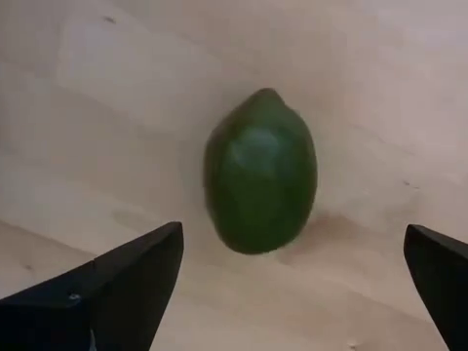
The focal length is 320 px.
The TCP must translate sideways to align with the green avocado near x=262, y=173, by 0.008 metres to the left.
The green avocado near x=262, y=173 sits 0.128 metres from the camera.
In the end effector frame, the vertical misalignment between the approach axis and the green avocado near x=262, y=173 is 0.014 metres up.
